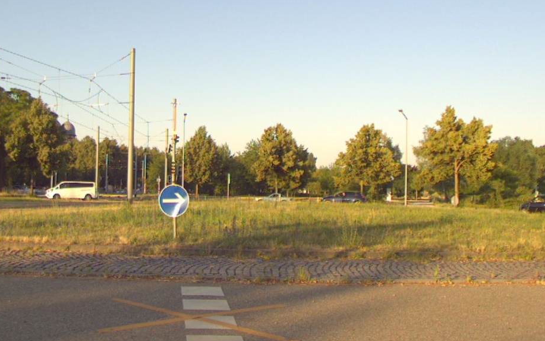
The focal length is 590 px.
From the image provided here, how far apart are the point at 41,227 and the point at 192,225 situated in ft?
10.7

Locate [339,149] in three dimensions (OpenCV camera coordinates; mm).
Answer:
(7602, -2367, 71608)

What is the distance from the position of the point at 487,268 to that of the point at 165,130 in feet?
140

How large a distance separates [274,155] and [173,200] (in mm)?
59065

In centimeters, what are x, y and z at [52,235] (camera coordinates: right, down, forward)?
(-405, 115, 1027)

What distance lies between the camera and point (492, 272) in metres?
9.42

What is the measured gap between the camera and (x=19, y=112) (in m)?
65.0

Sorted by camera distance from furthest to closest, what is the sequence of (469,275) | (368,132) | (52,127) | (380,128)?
1. (380,128)
2. (368,132)
3. (52,127)
4. (469,275)

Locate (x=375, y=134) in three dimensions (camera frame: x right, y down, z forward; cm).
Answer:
(1177, -406, 7213)

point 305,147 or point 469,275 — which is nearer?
point 469,275

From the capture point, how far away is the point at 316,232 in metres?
12.1

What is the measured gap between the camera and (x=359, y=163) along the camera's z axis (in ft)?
232

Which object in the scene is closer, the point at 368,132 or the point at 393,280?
the point at 393,280

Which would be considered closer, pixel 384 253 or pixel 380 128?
pixel 384 253

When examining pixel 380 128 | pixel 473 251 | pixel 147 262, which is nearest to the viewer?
pixel 147 262

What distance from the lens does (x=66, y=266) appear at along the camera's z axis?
7943 millimetres

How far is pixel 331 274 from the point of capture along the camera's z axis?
333 inches

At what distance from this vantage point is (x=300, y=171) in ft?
245

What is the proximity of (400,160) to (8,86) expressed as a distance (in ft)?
168

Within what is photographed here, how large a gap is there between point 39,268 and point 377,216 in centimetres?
1055

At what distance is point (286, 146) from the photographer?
72.3m

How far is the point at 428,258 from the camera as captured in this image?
10095 millimetres

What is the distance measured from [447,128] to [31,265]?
6014 cm
